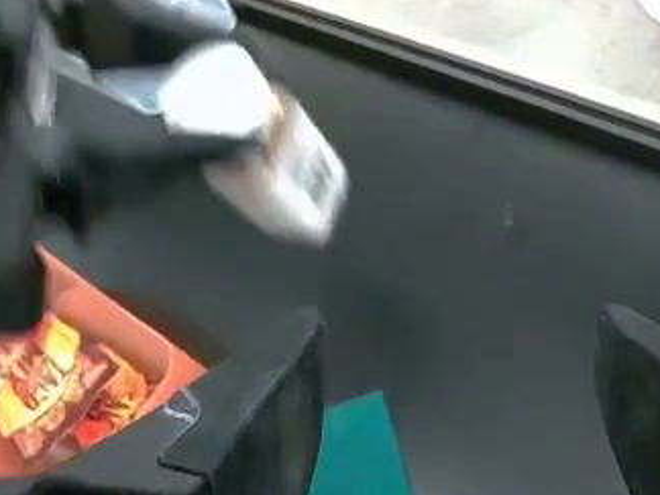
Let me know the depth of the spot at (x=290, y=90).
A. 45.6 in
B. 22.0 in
B. 22.0 in
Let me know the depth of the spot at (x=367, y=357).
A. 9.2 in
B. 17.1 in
B. 17.1 in
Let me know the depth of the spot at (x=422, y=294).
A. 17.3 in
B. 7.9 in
A. 17.3 in
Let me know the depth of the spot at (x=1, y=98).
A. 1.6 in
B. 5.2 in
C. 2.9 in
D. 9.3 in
D. 9.3 in
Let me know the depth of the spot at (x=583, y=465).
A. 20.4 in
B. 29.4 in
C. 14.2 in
C. 14.2 in
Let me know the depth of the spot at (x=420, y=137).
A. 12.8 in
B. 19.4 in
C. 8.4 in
B. 19.4 in
